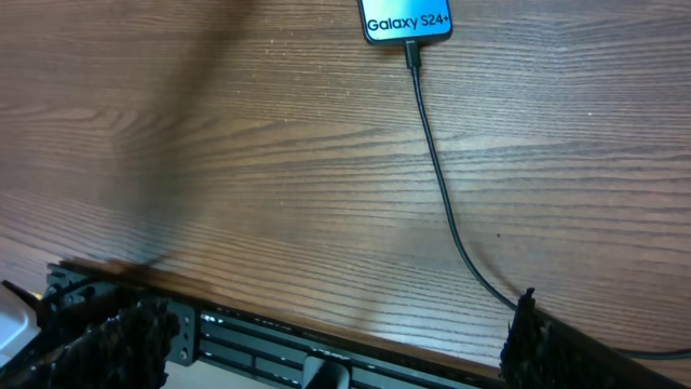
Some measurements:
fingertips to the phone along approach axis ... 257 mm.
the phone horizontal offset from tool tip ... 47 mm right.
